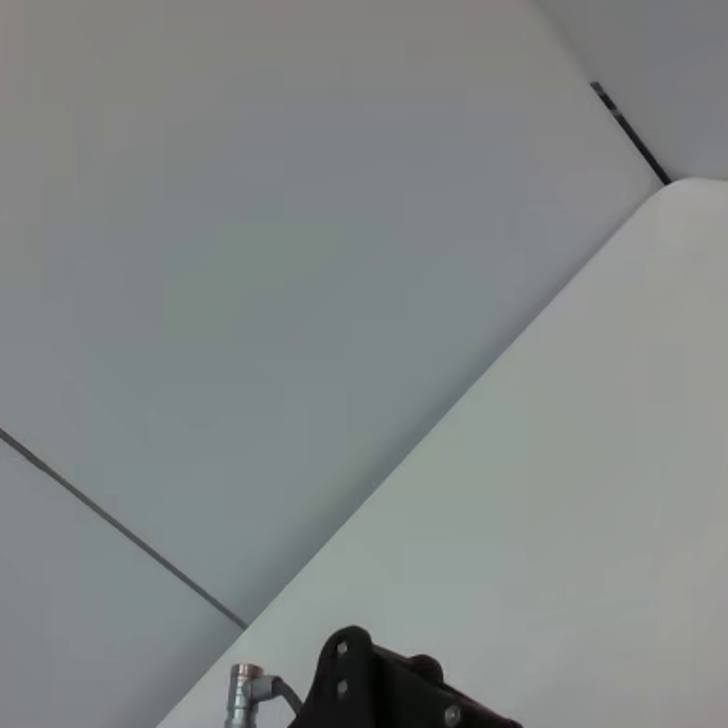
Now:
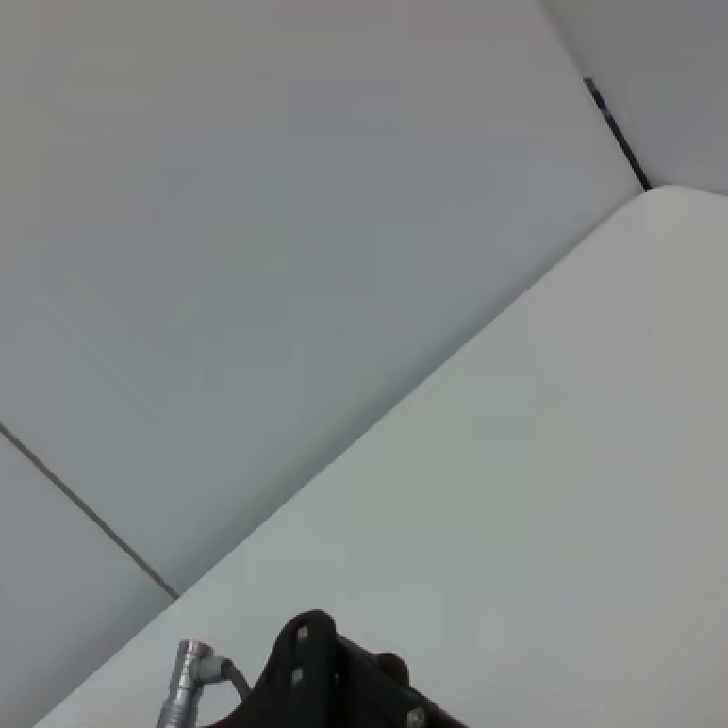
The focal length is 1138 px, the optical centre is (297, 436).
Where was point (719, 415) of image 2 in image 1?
out of view
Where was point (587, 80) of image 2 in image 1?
[594, 84]
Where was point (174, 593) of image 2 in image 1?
[242, 623]
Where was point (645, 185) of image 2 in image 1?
[665, 180]
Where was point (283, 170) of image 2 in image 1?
[305, 207]
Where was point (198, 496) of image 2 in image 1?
[256, 528]
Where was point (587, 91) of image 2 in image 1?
[594, 94]
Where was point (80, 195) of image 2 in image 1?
[113, 253]
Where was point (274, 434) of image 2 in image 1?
[322, 460]
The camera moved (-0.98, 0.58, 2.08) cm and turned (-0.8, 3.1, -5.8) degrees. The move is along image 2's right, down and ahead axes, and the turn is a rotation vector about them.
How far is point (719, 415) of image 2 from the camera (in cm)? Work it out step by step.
Same point in image 1: out of view, so can't triangulate
Estimated depth ≈ 55.0 cm
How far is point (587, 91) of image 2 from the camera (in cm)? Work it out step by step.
Same point in image 1: (594, 94)
Lens distortion: small
With the camera's turn undone = (594, 94) rotated by (0.8, -3.1, 5.8) degrees = (564, 110)
Disparity in x = 564 - 587 = -23 px
Pixels from centre = 564 - 297 = 267 px
Depth = (focal length · move right - pixels from centre · move ahead) / disparity = (1138 · (-0.98) - 267 · 2.08) / (-23) = (-1115.24 - 555.36) / (-23) = -1670.6 / (-23) = 72.6 cm
